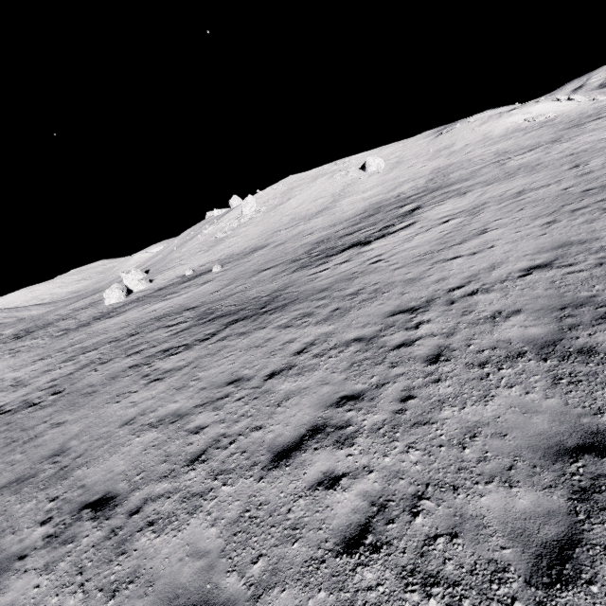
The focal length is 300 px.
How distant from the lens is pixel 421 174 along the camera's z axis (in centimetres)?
3884

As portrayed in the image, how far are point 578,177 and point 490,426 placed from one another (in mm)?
18724

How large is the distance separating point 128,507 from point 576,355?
30.2ft

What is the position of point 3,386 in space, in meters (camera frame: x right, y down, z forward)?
(-19.73, 5.52, 19.95)

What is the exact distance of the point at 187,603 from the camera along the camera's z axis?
412 centimetres

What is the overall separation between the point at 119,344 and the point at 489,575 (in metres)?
21.0

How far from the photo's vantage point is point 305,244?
27922 millimetres

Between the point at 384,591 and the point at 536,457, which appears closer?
the point at 384,591

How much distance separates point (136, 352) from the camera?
16109 millimetres

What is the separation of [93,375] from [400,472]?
16.0 m

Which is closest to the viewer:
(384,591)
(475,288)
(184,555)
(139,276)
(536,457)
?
(384,591)

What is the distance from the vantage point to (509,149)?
1305 inches

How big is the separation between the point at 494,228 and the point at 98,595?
660 inches

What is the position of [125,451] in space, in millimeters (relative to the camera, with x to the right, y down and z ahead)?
(-4729, 3947, 8070)

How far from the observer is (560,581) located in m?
3.05

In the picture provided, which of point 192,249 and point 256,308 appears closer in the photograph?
point 256,308

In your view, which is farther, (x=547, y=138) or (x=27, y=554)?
(x=547, y=138)

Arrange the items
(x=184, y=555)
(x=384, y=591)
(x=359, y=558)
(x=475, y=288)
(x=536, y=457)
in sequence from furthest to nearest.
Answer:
(x=475, y=288) → (x=184, y=555) → (x=536, y=457) → (x=359, y=558) → (x=384, y=591)

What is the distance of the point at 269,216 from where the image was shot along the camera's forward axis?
168 feet

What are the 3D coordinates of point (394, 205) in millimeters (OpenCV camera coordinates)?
(8722, -9264, 28922)

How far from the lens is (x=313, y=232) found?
3253cm

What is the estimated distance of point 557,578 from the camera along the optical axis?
309cm

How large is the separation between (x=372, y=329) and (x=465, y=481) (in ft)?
17.4
